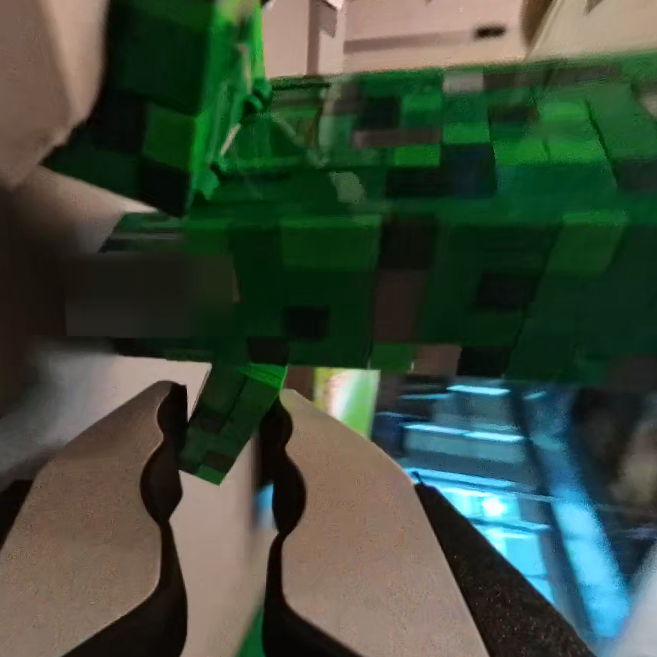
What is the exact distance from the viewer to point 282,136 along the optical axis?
11.1 centimetres

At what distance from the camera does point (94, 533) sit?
0.235 ft

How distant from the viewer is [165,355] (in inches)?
4.63

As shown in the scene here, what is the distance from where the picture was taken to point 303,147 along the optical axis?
0.351 ft

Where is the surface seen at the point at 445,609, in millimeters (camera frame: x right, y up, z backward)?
(16, -39, -69)

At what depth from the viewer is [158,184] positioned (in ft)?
0.27

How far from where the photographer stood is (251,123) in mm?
117

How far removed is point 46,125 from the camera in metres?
0.07

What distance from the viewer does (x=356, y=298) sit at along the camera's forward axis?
93 mm

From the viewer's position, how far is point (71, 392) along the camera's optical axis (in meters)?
0.13
